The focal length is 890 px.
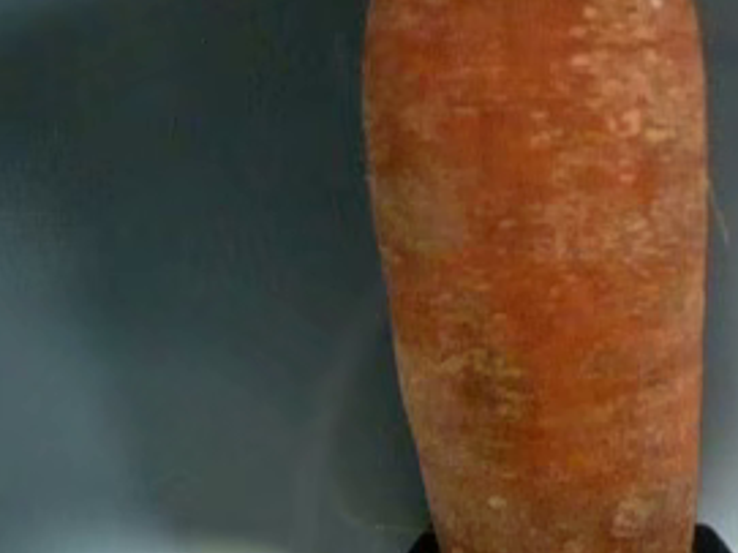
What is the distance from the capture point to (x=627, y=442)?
2.75 inches

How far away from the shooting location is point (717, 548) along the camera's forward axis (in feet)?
0.261

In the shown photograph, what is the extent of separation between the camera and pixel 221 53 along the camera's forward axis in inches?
3.49

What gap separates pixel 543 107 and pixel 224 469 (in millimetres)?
56

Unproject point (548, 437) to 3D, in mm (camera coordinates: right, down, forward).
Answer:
(14, 13, 70)

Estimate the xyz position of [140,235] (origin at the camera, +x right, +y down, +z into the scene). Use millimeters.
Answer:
(-22, -4, 94)

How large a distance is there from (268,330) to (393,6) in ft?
0.128

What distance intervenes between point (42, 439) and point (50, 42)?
4.0 cm

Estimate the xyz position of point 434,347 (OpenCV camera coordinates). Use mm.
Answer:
(6, 6, 73)

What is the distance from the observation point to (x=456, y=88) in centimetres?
6.5

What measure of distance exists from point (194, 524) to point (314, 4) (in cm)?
5.6

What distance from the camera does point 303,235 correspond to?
0.303 feet

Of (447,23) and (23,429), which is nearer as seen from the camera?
(447,23)

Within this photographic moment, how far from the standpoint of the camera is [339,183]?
0.298 feet

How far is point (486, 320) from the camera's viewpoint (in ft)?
0.226

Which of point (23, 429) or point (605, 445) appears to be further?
point (23, 429)

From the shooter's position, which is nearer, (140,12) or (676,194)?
(676,194)

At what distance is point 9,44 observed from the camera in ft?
0.295

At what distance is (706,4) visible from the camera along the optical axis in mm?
83
